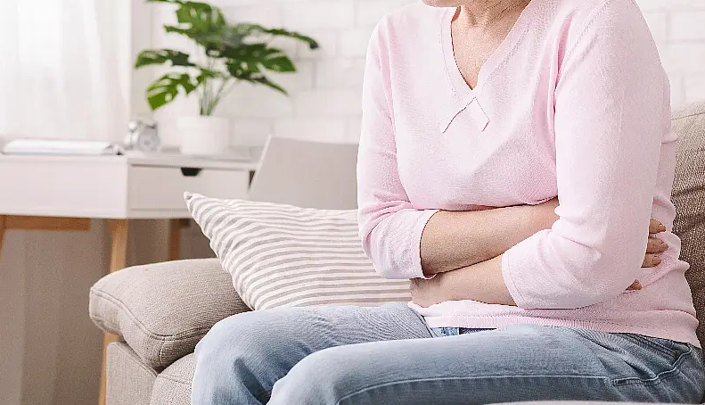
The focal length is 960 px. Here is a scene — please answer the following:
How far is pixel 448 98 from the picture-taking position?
4.12 ft

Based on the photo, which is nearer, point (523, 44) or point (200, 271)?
point (523, 44)

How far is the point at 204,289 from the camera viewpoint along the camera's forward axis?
1.71m

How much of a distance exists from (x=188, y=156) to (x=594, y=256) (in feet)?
5.51

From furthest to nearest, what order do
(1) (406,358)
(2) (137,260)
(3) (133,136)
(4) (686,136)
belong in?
(2) (137,260), (3) (133,136), (4) (686,136), (1) (406,358)

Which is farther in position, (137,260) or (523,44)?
(137,260)

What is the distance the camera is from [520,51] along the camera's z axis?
120 cm

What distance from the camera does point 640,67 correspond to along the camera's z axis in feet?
3.54

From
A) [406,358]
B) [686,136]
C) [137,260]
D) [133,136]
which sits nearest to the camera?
[406,358]

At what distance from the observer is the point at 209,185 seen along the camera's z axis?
2.60 m

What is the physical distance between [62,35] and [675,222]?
2015mm

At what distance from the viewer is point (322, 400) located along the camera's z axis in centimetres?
93

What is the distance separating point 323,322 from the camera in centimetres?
117

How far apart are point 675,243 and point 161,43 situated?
2443 millimetres

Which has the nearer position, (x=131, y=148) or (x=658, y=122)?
(x=658, y=122)

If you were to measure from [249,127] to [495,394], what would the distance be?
7.46ft

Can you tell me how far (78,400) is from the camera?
2870mm

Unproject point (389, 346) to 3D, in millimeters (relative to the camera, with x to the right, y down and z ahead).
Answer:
(39, 151, 1010)

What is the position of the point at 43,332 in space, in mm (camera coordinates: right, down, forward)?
(-890, 373, 2777)

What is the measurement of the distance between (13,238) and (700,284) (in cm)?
196

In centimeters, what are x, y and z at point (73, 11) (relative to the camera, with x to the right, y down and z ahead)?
(-84, -57, 288)

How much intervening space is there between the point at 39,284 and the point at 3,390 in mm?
309

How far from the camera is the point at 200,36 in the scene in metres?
2.93
